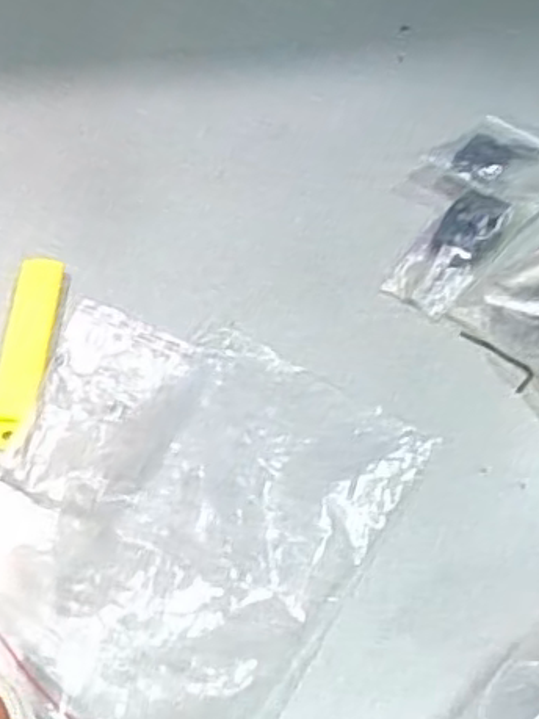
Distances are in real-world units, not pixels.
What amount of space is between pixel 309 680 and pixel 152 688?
2.82 inches

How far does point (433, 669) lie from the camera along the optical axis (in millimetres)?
413

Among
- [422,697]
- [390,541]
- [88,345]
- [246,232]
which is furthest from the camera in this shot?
[246,232]

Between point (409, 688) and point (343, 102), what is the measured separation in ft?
1.37

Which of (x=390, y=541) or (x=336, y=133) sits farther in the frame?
(x=336, y=133)

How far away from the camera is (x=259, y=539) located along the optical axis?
0.44 meters

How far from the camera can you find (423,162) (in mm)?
602

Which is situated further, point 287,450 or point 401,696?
point 287,450

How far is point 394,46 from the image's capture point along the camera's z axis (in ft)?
2.24

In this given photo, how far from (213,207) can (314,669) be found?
0.32 m

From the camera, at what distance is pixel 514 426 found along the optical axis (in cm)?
48.6

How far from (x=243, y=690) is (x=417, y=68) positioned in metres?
0.47

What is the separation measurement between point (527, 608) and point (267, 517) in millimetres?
129

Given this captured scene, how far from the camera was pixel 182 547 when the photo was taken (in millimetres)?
441

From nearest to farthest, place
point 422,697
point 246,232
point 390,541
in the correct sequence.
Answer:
point 422,697 → point 390,541 → point 246,232

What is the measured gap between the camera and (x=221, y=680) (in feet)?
1.33

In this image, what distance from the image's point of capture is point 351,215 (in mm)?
585

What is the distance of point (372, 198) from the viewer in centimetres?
59.4

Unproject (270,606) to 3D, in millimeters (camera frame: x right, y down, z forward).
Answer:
(0, 118, 426)

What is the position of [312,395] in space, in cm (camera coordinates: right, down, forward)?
(2.3, 2.0, 49.7)

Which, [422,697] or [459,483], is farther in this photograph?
[459,483]

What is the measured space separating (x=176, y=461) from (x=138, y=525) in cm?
3.9

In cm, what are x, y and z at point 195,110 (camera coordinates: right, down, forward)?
(-5.5, -18.4, 66.6)
